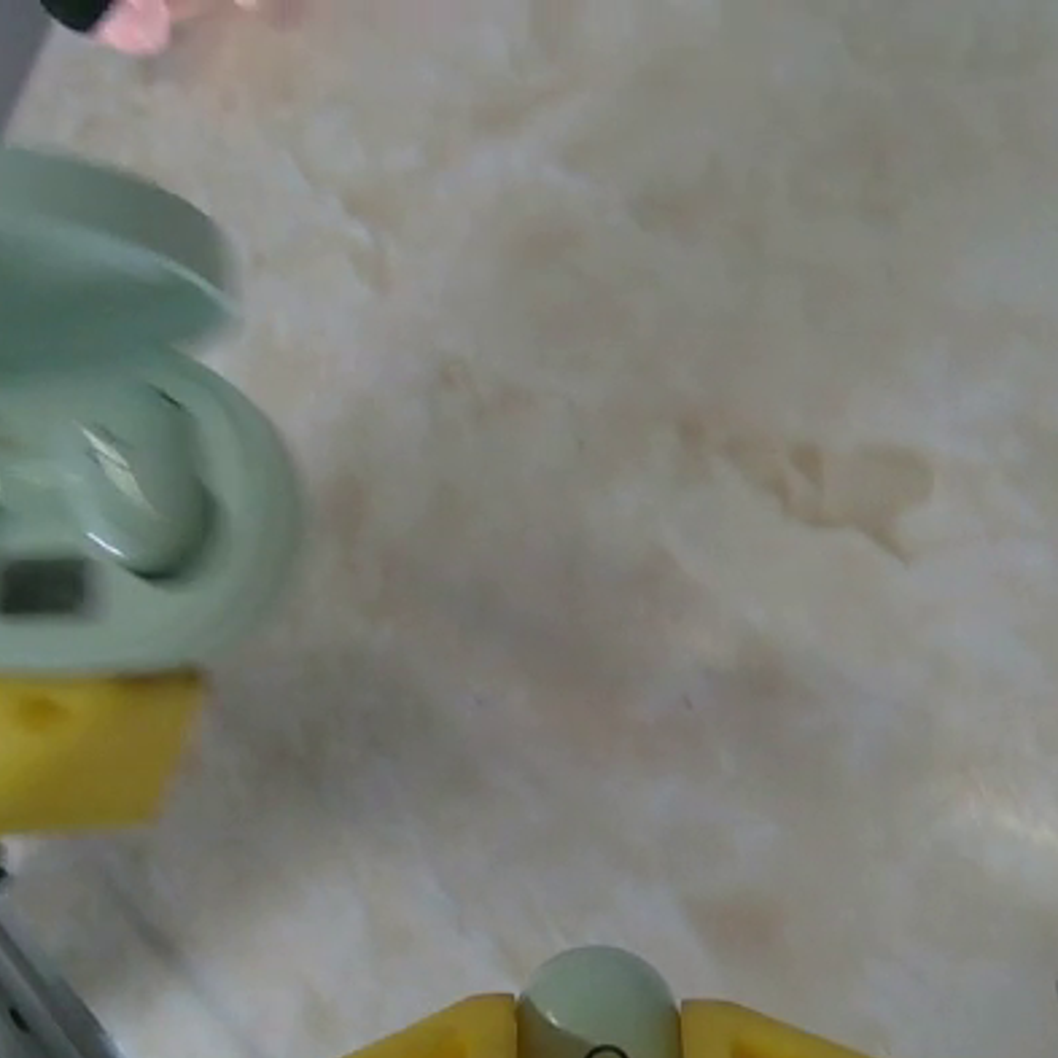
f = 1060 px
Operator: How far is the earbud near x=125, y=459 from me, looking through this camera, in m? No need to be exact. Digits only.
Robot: 0.12
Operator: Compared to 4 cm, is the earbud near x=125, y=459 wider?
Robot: Nope.
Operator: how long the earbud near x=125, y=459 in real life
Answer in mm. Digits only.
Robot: 23
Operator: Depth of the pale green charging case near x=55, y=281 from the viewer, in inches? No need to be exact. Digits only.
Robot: 4
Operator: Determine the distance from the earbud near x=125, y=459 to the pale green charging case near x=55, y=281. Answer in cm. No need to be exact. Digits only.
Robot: 2
